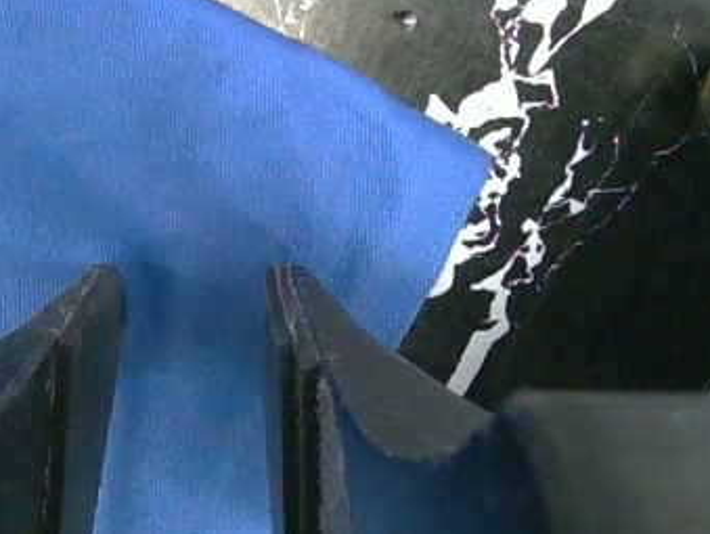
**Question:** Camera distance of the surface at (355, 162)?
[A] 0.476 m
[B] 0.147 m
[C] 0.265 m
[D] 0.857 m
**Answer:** B

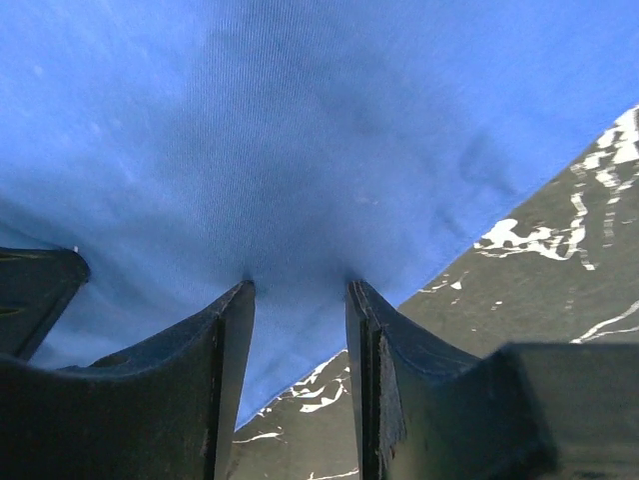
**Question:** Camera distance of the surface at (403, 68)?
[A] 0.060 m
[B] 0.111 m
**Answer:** B

